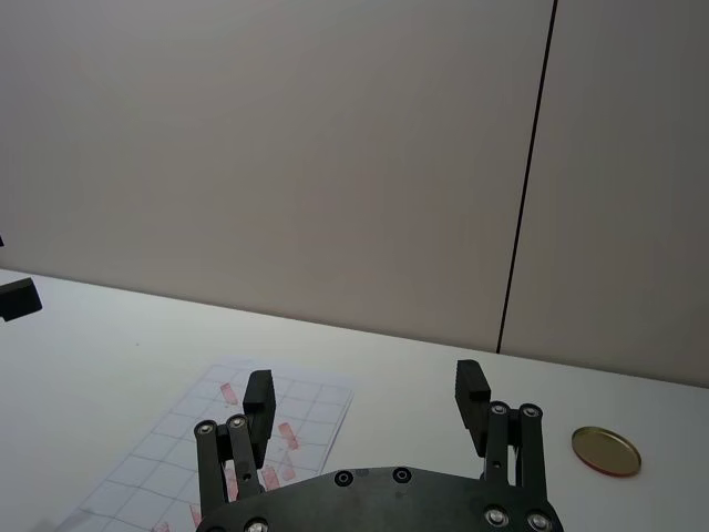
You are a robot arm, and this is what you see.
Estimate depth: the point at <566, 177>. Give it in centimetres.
48.7 cm

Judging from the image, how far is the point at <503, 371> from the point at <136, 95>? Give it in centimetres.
62.4 cm

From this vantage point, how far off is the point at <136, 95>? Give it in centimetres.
60.8 cm

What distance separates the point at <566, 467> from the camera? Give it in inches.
16.9 in

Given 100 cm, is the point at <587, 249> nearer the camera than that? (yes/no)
yes

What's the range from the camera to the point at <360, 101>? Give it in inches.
20.6 in

